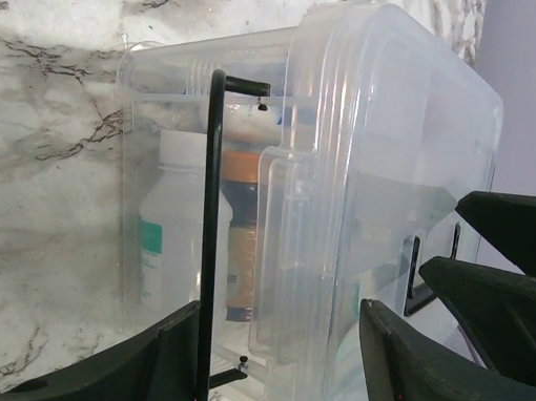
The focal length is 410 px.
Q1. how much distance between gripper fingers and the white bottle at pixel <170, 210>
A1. I estimate 0.084 meters.

